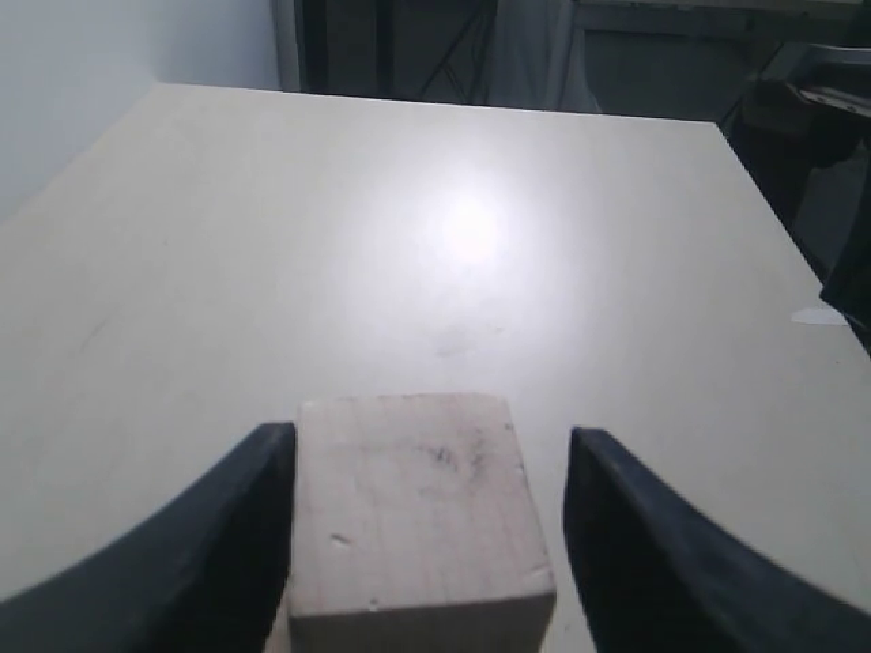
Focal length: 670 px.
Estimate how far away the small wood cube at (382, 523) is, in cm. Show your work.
Actual size ≈ 3.7 cm
Endpoints: (294, 523), (538, 523)
Size in pixels = 538 - 294 = 244 px
Depth = focal length · actual size / size in pixels = 670 · 3.7 / 244 = 10.2 cm
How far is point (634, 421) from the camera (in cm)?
43.5
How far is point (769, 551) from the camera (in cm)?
36.4
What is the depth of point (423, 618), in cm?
9.6
